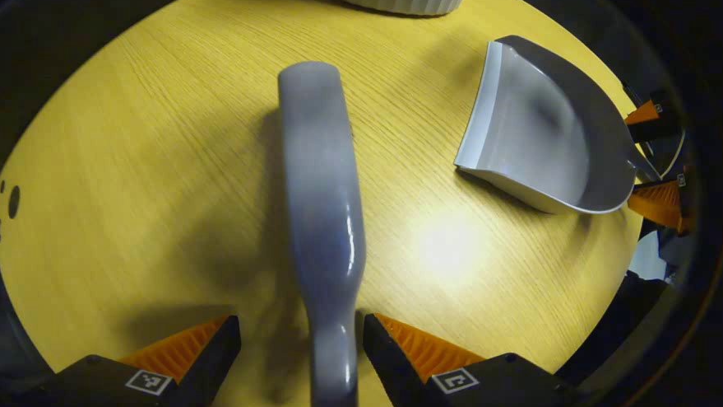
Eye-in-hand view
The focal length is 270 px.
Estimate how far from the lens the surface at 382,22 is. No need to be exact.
It's 9in away.
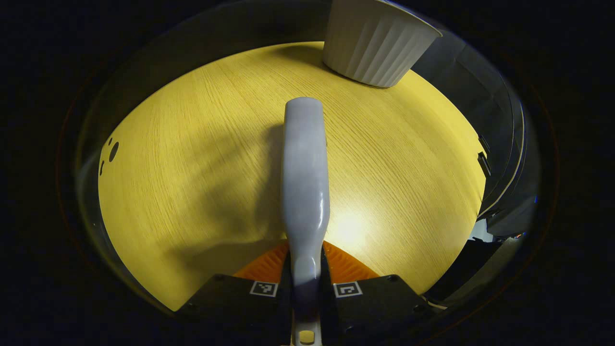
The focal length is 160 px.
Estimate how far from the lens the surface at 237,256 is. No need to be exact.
It's 6in away.
